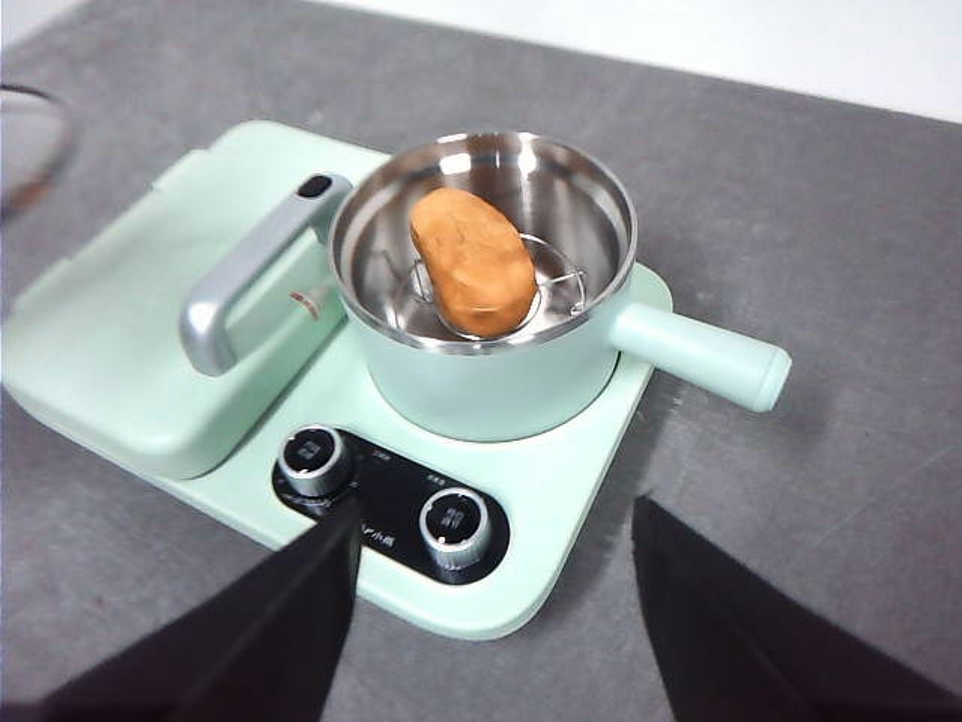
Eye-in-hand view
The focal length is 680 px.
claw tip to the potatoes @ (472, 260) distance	9.0 inches
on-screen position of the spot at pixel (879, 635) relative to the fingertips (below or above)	below
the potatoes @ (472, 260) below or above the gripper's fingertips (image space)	above
